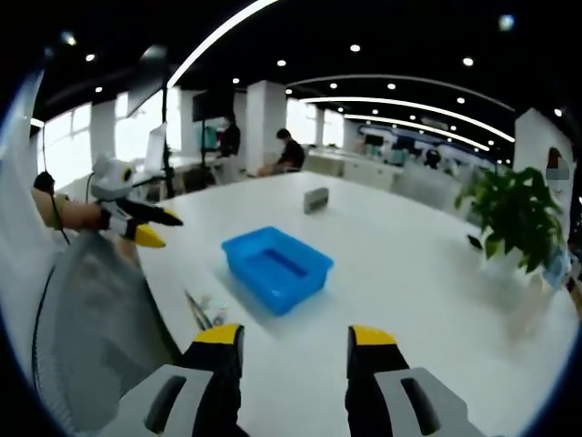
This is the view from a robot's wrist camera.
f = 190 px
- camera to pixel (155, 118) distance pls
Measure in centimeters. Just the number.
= 264.1
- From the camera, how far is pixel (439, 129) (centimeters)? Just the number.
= 346.9
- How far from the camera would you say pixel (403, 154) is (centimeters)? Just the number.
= 432.9
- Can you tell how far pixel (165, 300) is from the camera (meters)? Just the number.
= 0.254
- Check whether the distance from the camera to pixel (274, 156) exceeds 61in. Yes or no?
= Yes.
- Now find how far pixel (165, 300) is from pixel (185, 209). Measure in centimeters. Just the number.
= 44.8
